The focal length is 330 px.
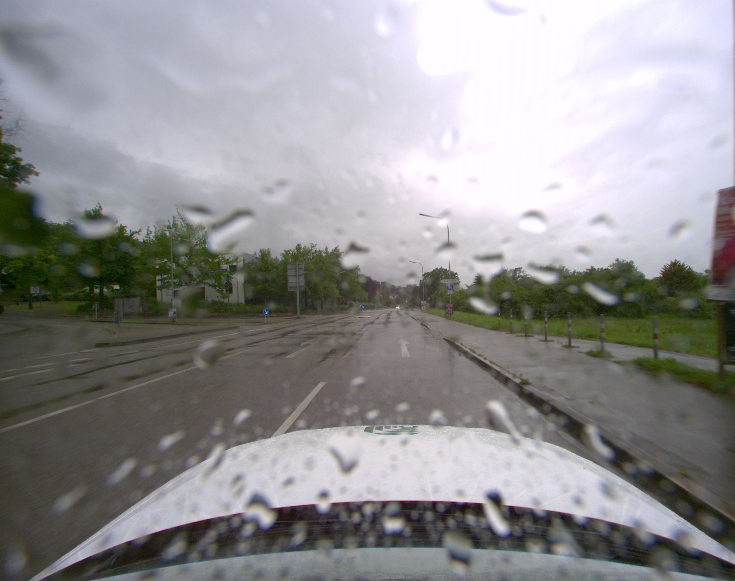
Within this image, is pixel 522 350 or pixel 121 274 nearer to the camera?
pixel 522 350

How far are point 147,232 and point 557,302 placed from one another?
58.0m

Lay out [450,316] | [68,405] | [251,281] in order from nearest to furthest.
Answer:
1. [68,405]
2. [450,316]
3. [251,281]

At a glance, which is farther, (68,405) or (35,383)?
(35,383)

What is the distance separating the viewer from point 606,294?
166 feet

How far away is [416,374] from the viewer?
6.94 metres

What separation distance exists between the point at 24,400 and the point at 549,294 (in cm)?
5885

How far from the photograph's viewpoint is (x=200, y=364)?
8610 mm

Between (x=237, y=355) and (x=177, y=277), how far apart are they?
131ft

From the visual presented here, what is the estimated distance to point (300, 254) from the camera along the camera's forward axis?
5593cm

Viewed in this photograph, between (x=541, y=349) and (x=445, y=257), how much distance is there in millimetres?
19805

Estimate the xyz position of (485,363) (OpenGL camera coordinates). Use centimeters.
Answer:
(277, -169, -750)

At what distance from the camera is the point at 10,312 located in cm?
4125

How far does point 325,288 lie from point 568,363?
179 ft

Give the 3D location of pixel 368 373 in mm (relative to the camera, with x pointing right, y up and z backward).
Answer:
(39, -1782, -7152)

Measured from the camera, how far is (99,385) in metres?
6.70

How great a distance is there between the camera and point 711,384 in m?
4.35

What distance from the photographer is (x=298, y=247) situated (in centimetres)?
5498

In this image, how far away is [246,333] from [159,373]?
10.6 m

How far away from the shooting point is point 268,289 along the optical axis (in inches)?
1944

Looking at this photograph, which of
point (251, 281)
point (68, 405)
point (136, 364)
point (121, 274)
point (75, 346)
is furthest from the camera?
point (251, 281)

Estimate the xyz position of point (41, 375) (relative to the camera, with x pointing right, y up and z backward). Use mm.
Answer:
(-7275, -1881, -7797)

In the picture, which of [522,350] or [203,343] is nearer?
[522,350]
